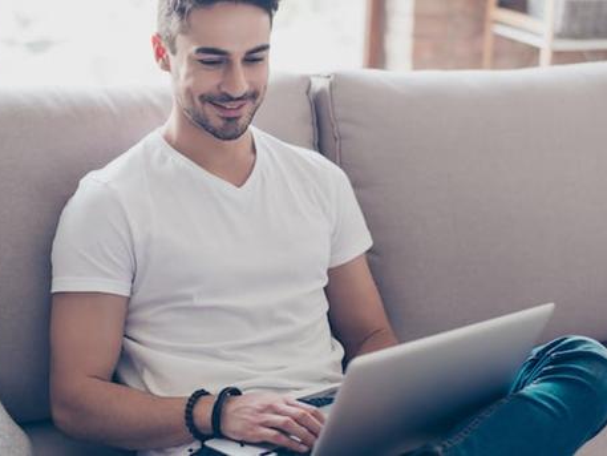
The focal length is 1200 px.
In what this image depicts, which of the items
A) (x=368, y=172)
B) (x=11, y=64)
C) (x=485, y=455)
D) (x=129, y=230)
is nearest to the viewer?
(x=485, y=455)

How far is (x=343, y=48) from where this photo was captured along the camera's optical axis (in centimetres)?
356

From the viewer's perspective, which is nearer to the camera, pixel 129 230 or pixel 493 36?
pixel 129 230

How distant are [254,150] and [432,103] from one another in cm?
39

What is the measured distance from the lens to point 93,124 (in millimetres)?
1818

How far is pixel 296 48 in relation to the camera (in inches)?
137

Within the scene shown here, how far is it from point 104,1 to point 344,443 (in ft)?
6.91

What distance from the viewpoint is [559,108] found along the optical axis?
2093 mm

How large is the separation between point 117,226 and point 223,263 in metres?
0.16

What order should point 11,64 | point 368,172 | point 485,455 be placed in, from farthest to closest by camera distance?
point 11,64 → point 368,172 → point 485,455

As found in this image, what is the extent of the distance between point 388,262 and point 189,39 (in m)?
0.53

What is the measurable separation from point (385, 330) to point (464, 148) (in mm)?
363

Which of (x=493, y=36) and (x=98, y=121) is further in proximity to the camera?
(x=493, y=36)

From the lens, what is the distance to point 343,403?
1294 mm

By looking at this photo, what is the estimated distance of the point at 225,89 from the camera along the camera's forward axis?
1666 mm

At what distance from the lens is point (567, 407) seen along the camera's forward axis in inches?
58.2

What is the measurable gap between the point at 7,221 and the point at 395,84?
70 cm

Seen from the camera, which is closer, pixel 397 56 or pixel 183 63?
pixel 183 63

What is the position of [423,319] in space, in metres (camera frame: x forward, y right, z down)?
(1.98, 0.20, 0.15)

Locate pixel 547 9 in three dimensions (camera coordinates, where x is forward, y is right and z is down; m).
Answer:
(3.16, 0.64, -0.57)

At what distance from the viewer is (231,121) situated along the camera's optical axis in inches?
66.1

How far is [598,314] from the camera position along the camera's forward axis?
6.87 ft

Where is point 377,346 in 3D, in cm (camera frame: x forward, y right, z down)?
(183, 11, 18)
